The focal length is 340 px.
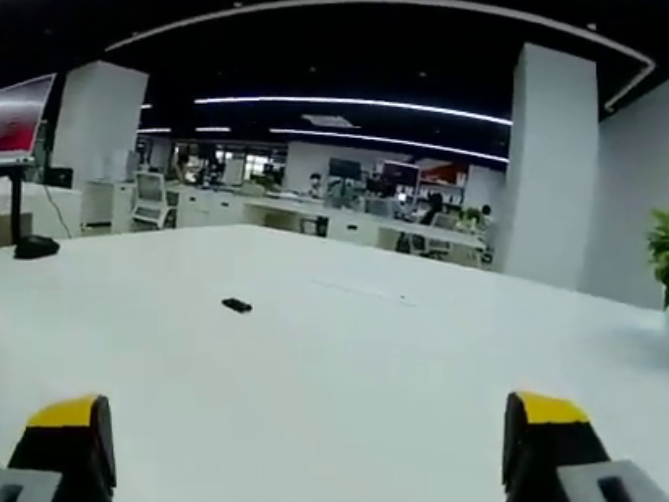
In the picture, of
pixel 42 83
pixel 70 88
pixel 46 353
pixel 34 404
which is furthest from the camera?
pixel 70 88

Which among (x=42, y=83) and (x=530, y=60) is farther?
(x=530, y=60)

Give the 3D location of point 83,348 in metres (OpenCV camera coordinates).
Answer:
(-0.240, 0.095, 0.254)

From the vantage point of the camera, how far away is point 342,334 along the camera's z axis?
45.8cm

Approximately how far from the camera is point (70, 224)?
169.3 cm

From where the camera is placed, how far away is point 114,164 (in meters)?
3.70

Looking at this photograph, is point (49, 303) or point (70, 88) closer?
point (49, 303)

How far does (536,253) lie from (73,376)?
3.22m

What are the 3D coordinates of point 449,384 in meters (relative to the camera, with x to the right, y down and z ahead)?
(0.129, 0.147, 0.343)

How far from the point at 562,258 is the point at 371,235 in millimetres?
1811

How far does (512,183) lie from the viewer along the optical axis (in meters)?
2.88

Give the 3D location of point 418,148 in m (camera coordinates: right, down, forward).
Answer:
(1.332, -1.605, 5.066)

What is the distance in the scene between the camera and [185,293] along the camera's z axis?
498 mm

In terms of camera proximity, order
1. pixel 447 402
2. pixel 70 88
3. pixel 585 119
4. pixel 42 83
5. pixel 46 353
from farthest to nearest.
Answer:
1. pixel 70 88
2. pixel 585 119
3. pixel 42 83
4. pixel 447 402
5. pixel 46 353

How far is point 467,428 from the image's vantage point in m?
0.26

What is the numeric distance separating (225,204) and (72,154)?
294.0 cm

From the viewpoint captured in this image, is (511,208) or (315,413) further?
(511,208)

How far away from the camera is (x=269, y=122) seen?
5.22 metres

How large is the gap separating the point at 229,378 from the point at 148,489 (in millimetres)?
154

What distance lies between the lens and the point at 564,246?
2.61m

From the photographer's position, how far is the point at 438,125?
481.4cm

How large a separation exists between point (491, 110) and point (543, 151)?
175.2 cm

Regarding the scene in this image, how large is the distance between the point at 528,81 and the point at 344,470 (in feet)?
11.22
